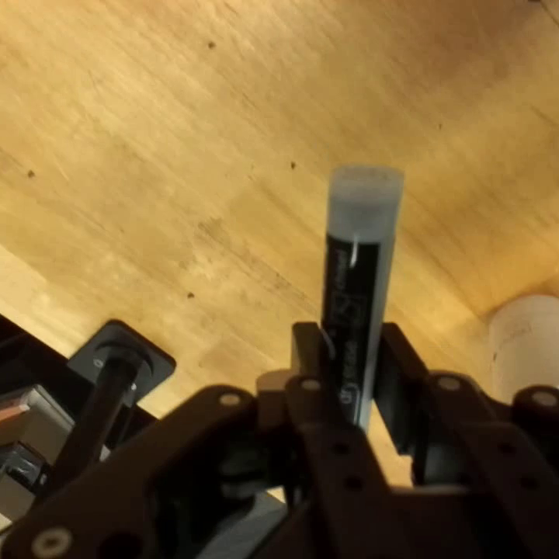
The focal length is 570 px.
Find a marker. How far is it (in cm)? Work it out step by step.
Pixel: (364, 187)
Edges: (323, 290), (385, 299)
Apparent size = sqrt((385 - 323)**2 + (299 - 290)**2) = 63 px
Physical size ~ 1.6 cm
Distance = focal length * physical size / apparent size = 570 * 1.6 / 63 = 14.5 cm
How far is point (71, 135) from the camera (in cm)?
39.9
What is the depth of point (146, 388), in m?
0.517
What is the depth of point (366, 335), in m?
0.150
